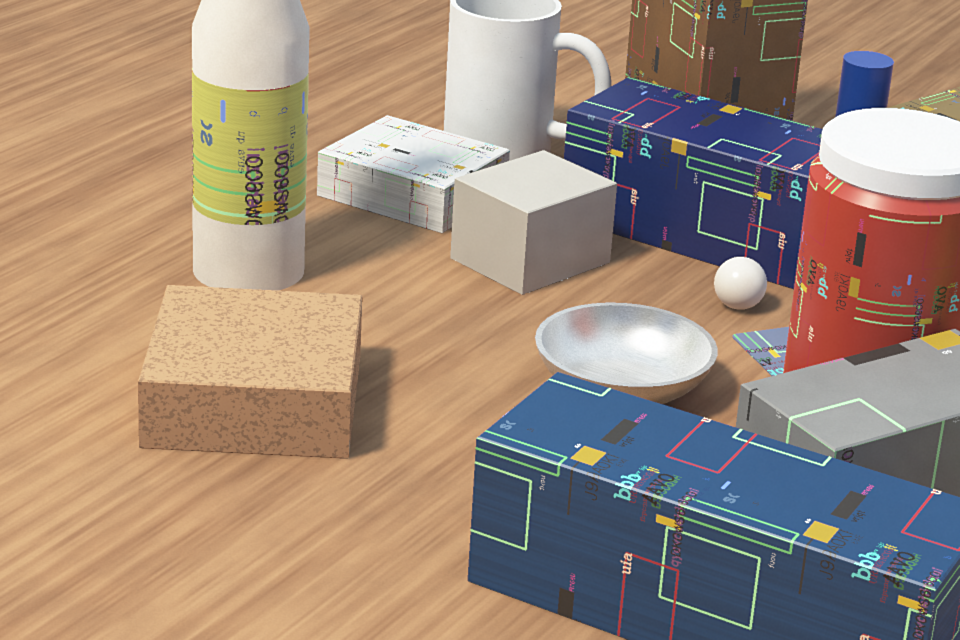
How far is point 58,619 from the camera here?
0.91 metres

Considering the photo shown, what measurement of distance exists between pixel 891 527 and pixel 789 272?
0.37m

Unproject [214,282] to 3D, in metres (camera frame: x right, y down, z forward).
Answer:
(-0.141, -0.020, 1.185)

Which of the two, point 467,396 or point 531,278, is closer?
point 467,396

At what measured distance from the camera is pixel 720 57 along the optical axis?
1.29m

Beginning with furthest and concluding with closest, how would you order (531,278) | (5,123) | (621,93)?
(5,123) > (621,93) > (531,278)

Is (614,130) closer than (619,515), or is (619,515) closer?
(619,515)

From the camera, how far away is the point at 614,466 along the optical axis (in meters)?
0.90

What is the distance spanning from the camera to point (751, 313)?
3.923 feet

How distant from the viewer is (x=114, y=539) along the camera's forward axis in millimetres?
963

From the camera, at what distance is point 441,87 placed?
1.47 metres

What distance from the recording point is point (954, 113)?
129.9 cm

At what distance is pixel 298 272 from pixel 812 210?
0.987 ft

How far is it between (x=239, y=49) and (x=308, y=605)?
32.4cm

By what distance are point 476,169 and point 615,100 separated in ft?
0.29

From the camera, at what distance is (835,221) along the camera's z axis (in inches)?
40.09

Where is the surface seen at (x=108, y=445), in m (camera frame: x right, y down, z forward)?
(-0.172, 0.058, 1.034)
